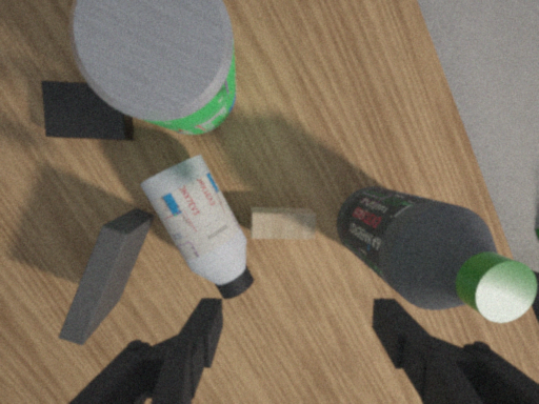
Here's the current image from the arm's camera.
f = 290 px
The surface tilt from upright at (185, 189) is 73°.
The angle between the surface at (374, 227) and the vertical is 0°.
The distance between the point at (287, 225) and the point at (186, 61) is 145 millimeters.
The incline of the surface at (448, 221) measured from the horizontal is 54°.
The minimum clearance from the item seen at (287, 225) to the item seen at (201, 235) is 4 millimeters.
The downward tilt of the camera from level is 79°.
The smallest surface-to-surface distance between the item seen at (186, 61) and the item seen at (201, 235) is 17 millimeters.
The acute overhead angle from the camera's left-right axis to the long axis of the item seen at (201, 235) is 63°.
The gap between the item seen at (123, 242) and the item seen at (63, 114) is 56 millimeters.
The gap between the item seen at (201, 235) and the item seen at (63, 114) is 35 millimeters.
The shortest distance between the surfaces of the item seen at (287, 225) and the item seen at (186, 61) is 73 millimeters.
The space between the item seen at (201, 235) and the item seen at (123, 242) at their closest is 12 millimeters.
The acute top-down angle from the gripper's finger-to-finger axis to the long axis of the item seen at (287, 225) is 3°.
